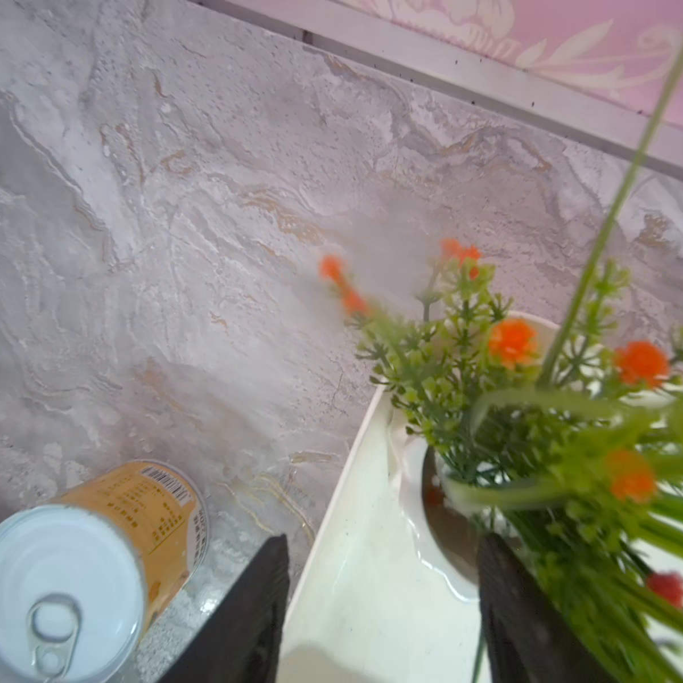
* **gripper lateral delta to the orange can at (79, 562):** 12.7 centimetres left
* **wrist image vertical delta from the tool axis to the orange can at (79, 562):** 6.3 centimetres down
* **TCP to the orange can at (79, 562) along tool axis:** 4.0 centimetres
